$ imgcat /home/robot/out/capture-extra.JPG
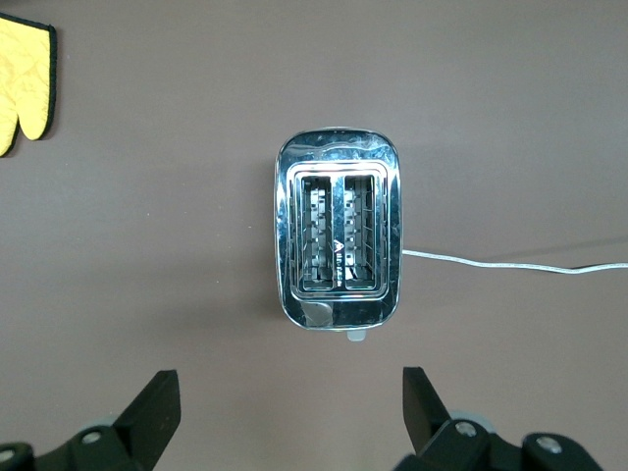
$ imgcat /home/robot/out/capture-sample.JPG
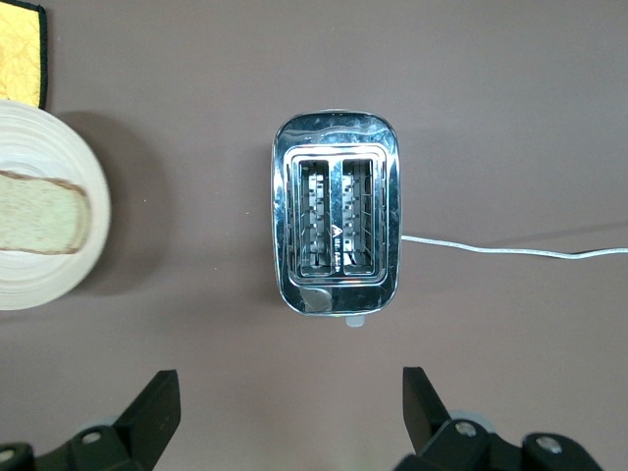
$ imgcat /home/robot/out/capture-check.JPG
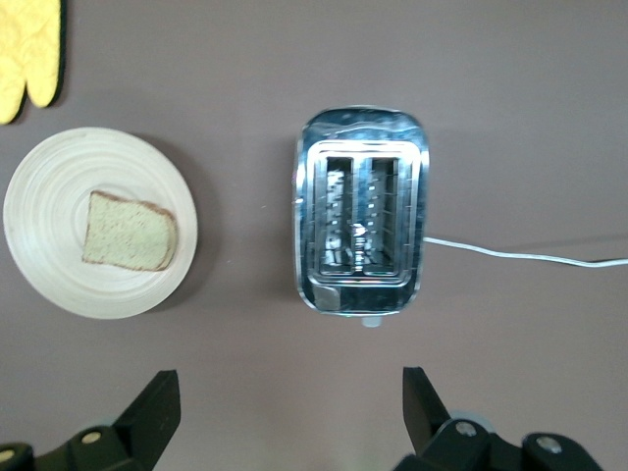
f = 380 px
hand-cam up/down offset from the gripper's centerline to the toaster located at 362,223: Up 4 centimetres
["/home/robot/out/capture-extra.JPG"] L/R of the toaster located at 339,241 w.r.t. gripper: Right
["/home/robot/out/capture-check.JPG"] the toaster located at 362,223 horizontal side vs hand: Right
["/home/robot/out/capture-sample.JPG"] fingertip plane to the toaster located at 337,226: 31 centimetres
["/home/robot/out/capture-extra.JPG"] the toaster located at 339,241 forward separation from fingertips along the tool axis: 31 centimetres
